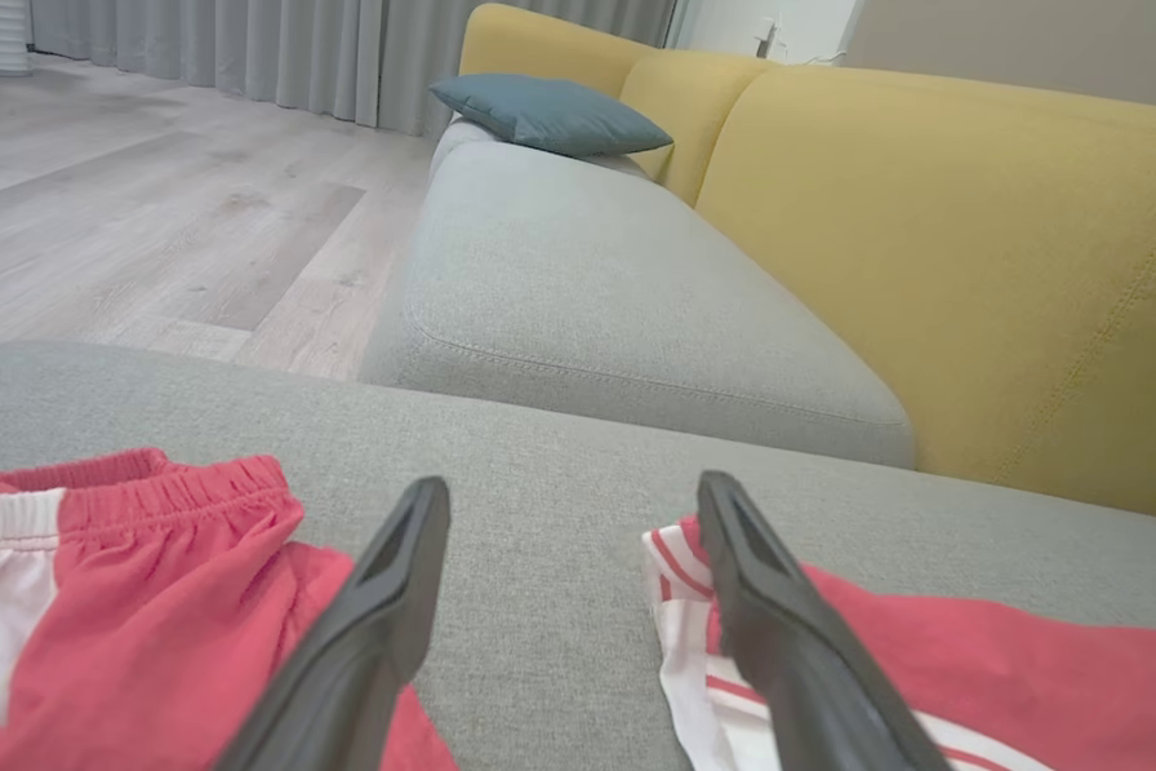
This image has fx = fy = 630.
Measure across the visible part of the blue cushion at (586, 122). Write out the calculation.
Actual span ≈ 65.7 cm
Edge pixels: (430, 86), (673, 142)
Apparent span = √((673 - 430)² + (142 - 86)²) = 249 px
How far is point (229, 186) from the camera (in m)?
1.815
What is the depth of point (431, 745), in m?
0.174
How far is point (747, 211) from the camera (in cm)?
121.6
